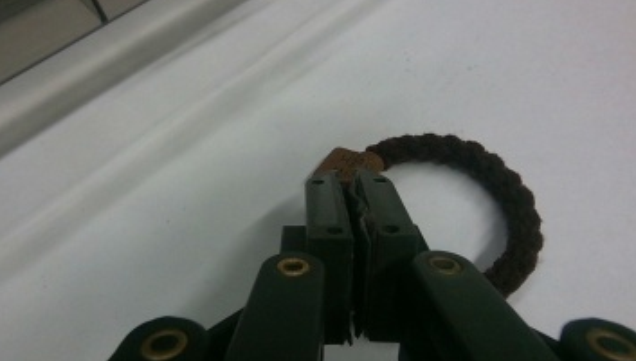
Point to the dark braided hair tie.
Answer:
[467,199]

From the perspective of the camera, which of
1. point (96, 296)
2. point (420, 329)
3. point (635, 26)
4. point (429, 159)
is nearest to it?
point (420, 329)

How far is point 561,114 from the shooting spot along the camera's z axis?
14.0 cm

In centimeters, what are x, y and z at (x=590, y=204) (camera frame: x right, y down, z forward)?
(8.6, 0.8, 12.5)

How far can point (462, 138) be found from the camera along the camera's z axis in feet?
0.443

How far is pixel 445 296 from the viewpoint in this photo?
63 mm

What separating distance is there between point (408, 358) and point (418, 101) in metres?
0.093

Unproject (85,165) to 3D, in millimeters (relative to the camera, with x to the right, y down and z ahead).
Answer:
(-77, -5, 127)

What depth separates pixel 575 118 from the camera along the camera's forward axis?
140 millimetres

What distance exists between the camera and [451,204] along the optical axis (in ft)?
0.405

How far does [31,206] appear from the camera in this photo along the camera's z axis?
120mm

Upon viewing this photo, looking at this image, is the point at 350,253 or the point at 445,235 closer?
the point at 350,253

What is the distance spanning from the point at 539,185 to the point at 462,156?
27mm

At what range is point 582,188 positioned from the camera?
0.127m

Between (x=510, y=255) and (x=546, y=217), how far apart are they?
1.23 inches

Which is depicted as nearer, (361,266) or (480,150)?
(361,266)

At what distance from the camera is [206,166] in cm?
12.8

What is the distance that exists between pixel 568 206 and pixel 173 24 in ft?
0.515
